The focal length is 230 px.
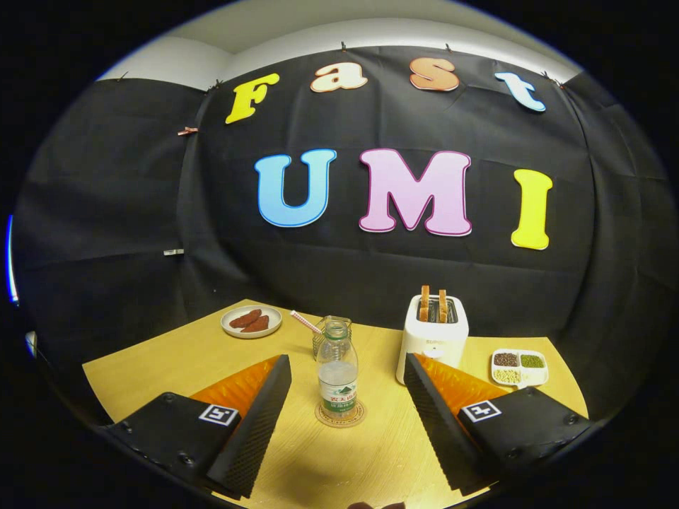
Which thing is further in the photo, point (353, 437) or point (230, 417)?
point (353, 437)

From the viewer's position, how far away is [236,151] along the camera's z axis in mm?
864

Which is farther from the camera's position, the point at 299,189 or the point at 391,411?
the point at 299,189

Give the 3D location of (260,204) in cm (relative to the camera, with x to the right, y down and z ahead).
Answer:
(-30.5, -22.2, 84.3)

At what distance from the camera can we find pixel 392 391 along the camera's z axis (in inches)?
14.05

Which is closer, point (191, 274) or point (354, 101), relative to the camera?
point (354, 101)

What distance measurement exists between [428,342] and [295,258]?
0.59 m

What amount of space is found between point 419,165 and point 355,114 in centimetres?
31.7

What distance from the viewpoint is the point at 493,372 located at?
0.36 metres

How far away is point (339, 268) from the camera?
76.8cm

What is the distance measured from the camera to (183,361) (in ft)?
1.41

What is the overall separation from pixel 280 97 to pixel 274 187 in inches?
19.74

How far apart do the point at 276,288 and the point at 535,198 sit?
1.00 meters

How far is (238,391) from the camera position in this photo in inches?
3.43

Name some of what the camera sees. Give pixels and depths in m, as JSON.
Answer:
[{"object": "round plate", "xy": [251, 322], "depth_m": 0.665}, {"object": "wooden table", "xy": [186, 353], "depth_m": 0.467}, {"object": "small white divided dish", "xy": [519, 367], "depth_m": 0.342}, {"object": "white toaster", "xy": [432, 341], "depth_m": 0.338}]

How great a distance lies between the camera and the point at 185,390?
0.32 meters

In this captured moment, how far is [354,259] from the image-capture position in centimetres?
74.4

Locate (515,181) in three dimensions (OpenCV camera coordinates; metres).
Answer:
(0.542, -0.271, 0.534)
